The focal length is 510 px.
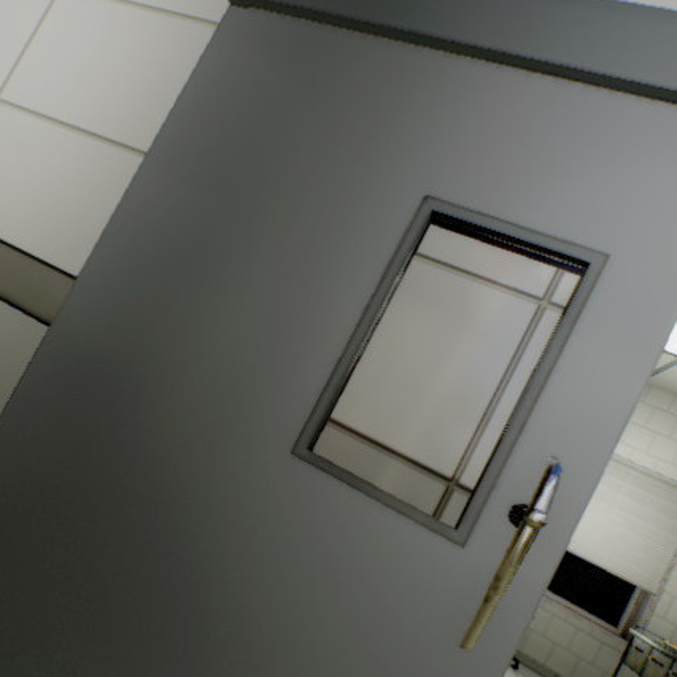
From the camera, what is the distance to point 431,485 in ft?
4.10

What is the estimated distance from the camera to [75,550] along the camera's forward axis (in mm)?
1230

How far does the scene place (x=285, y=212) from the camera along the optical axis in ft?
4.70

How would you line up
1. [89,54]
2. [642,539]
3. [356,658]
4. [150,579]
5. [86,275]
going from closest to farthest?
[356,658], [150,579], [86,275], [89,54], [642,539]

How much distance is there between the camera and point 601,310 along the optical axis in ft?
4.08

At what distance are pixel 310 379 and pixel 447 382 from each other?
34 centimetres

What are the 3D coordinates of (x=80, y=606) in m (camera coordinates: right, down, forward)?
(-0.67, 0.70, 1.19)

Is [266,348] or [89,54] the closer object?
[266,348]

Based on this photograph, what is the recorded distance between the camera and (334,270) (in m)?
1.36

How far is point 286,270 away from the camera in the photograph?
1381mm

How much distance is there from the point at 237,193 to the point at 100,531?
1009mm

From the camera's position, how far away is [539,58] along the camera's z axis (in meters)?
1.40

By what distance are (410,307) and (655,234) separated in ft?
1.81

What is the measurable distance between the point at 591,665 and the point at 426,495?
555 centimetres

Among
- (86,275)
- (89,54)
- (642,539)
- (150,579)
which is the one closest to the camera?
(150,579)

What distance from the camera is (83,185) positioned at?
1.66 metres

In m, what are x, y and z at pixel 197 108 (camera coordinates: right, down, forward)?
(-0.44, -0.69, 1.58)

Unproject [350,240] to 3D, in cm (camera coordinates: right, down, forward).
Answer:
(2, -25, 138)

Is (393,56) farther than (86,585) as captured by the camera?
Yes

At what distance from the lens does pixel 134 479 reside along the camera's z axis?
1.27 m

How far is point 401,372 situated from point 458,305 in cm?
22

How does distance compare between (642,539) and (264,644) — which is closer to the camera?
(264,644)

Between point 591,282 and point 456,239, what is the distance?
34 centimetres
